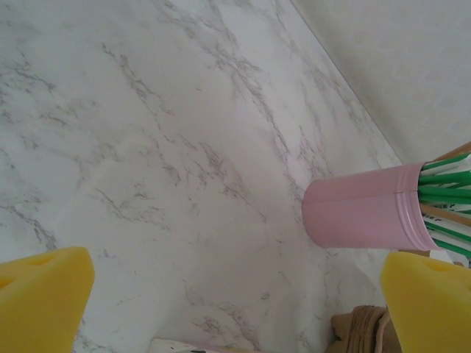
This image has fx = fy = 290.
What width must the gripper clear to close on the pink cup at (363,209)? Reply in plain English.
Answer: The real-world width of the pink cup at (363,209) is close to 9.7 cm.
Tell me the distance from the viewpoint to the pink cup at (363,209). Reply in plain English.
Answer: The estimated depth of the pink cup at (363,209) from the camera is 34.3 cm.
